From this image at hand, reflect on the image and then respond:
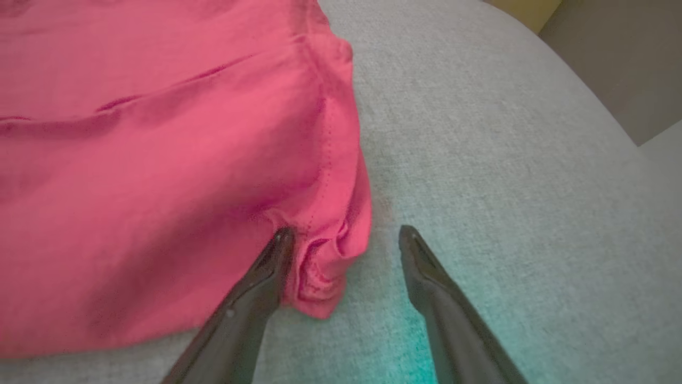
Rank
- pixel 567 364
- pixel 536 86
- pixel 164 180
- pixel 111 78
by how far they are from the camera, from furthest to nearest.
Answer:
1. pixel 536 86
2. pixel 111 78
3. pixel 567 364
4. pixel 164 180

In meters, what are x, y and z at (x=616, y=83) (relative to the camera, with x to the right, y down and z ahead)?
(0.421, -0.199, 0.378)

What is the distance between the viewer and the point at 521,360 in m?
0.10

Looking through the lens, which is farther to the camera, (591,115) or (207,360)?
(591,115)

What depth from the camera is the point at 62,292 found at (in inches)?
2.63

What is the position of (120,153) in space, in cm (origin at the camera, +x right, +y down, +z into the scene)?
(-7.9, -2.1, 9.1)

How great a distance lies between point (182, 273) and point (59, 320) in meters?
0.03

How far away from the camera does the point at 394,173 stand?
0.13 meters

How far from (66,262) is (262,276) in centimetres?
5.3

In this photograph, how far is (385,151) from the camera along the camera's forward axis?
5.18 inches

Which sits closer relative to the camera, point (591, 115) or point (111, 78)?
point (111, 78)

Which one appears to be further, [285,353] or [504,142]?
[504,142]

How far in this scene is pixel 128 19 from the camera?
0.15m

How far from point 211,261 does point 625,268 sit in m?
0.19

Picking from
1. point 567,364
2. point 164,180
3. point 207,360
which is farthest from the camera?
point 567,364

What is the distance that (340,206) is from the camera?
94 millimetres

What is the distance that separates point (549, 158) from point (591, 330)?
0.311 feet

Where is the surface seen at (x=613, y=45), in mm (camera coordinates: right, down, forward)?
(408, -253, 367)

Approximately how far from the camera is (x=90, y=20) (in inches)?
5.80

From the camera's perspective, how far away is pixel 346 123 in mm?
97

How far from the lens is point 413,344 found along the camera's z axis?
9.5 cm

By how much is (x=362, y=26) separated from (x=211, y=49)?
4.17 inches

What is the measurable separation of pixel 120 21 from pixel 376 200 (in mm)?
188
